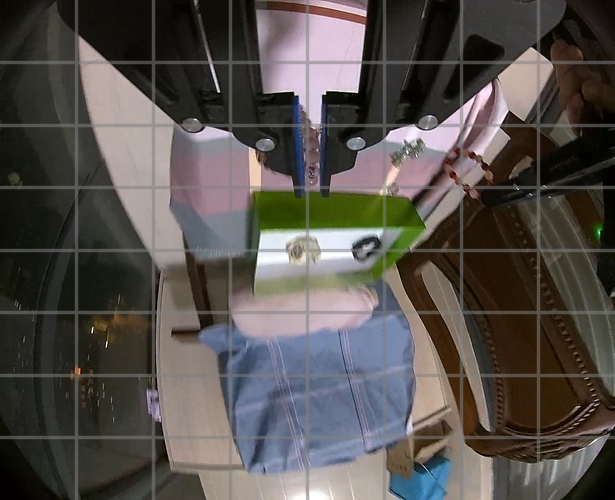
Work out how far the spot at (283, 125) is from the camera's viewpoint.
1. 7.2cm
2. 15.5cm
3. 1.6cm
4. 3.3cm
1
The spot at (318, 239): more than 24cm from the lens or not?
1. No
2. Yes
2
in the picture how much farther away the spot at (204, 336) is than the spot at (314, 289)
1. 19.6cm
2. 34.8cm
2
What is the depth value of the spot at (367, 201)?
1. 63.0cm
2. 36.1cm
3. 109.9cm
2
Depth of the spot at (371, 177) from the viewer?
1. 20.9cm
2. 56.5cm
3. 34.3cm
3
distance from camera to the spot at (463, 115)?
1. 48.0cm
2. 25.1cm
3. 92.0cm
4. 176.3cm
2
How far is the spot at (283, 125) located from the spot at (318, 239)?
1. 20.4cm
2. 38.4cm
2
